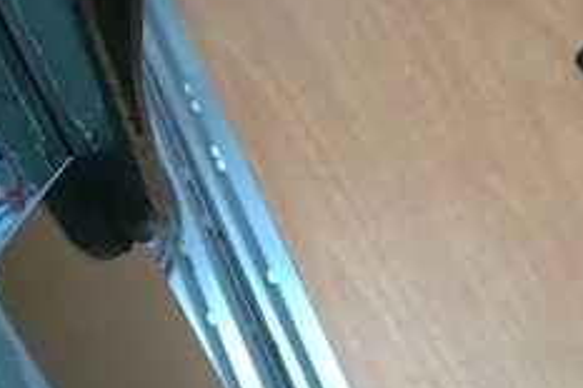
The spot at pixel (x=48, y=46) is 31 centimetres above the work surface.
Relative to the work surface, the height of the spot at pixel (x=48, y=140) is 31 centimetres.
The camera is 41 centimetres above the work surface.
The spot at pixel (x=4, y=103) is 31 centimetres above the work surface.
